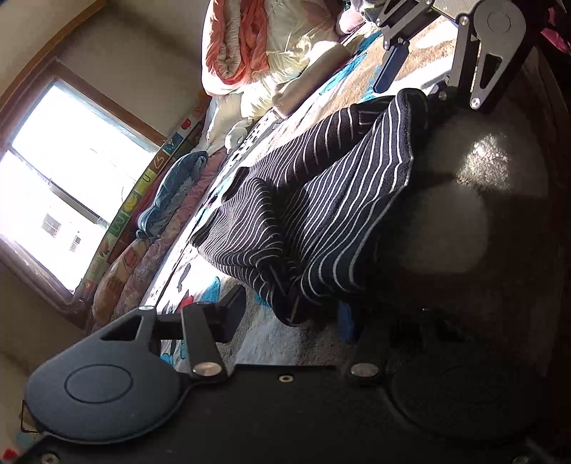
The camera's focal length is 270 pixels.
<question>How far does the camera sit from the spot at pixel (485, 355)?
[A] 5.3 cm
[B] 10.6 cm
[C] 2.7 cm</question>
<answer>[A] 5.3 cm</answer>
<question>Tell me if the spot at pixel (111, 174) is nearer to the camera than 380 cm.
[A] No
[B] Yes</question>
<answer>[B] Yes</answer>
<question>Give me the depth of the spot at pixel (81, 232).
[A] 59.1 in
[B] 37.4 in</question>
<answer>[A] 59.1 in</answer>
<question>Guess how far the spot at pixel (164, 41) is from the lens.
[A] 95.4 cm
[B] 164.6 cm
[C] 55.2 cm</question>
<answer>[B] 164.6 cm</answer>
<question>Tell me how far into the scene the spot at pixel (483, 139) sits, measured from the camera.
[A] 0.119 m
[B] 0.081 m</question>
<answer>[A] 0.119 m</answer>
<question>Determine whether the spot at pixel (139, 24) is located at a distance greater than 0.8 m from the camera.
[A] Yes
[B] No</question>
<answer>[A] Yes</answer>
